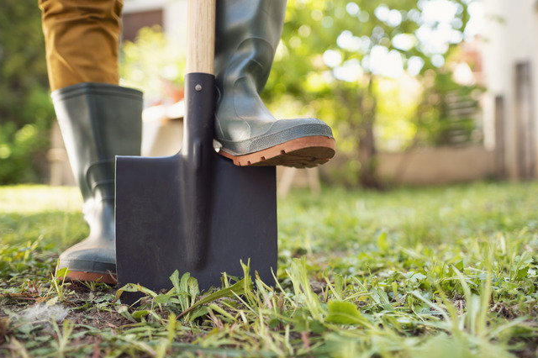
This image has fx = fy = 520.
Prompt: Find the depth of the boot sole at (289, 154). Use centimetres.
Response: 75.4 cm.

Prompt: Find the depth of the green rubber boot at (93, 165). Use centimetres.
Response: 93.2 cm.

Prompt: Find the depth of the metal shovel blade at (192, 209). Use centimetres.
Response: 81.2 cm.

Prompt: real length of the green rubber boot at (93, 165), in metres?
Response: 0.351 m.

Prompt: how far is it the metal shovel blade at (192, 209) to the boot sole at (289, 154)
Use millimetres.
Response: 180 mm.

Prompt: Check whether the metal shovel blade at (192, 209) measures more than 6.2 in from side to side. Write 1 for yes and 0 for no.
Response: 1

